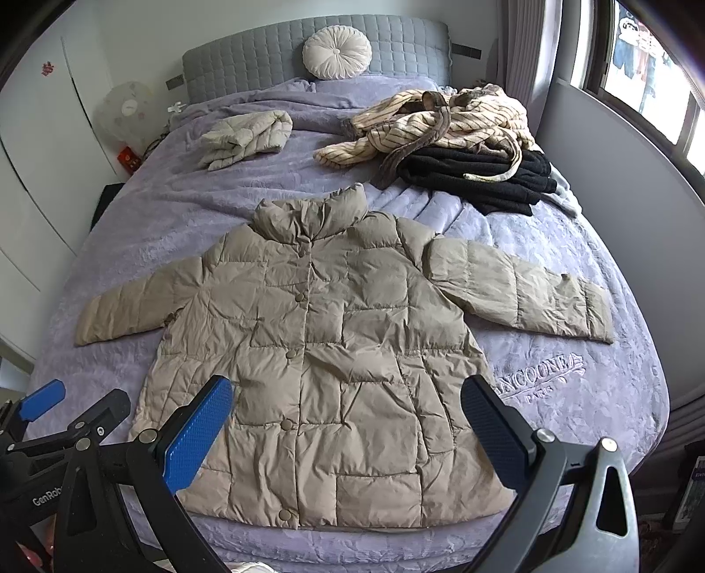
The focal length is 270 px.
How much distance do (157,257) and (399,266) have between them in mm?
583

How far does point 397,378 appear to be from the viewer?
34.9 cm

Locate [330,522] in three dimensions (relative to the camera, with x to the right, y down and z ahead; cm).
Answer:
(-1.9, 25.8, 23.6)

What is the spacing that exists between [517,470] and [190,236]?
0.725 meters

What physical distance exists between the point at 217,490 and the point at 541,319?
55.7 centimetres

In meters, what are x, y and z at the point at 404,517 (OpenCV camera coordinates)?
(0.067, 0.248, 0.232)

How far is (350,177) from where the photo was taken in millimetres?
664

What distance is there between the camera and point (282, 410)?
32.5 centimetres

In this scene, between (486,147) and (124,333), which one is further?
(486,147)

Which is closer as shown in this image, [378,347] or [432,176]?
[378,347]

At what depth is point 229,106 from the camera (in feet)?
3.345

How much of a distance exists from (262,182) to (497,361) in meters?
0.710

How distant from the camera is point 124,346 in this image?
430 millimetres

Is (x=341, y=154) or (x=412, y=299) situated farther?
(x=341, y=154)

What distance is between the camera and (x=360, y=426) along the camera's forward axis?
311mm

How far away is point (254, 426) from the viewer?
318 millimetres

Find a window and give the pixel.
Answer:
(648, 66)

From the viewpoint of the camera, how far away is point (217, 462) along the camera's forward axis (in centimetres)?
28.1
